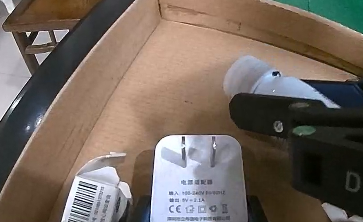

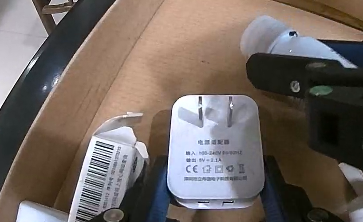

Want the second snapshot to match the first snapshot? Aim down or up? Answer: Up
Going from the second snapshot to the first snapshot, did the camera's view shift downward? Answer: No
